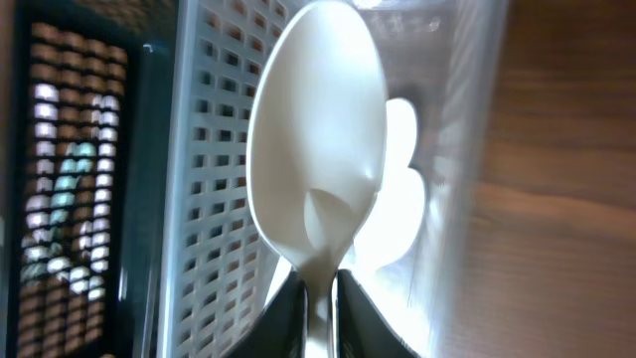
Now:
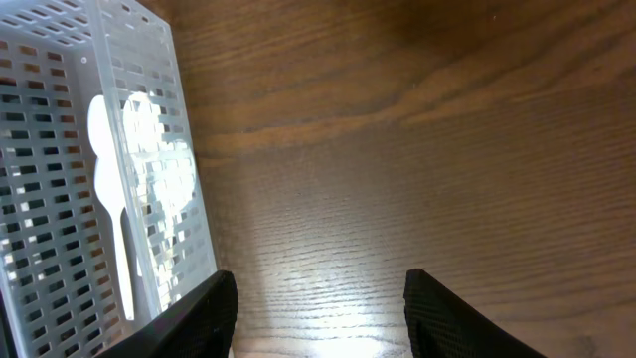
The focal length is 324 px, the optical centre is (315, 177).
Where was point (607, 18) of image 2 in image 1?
out of view
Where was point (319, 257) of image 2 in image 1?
out of view
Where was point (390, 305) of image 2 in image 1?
out of view
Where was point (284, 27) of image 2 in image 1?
out of view
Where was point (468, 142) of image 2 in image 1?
out of view
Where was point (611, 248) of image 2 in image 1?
out of view
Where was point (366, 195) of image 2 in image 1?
out of view
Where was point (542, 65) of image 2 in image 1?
out of view
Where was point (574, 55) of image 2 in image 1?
out of view
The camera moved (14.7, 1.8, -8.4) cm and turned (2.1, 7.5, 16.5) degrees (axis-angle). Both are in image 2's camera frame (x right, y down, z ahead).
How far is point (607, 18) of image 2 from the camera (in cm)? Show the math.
Same point in image 1: out of view, so can't triangulate
Depth ≈ 21.1 cm
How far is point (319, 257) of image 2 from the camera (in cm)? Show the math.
Same point in image 1: out of view, so can't triangulate
Depth ≈ 27.1 cm
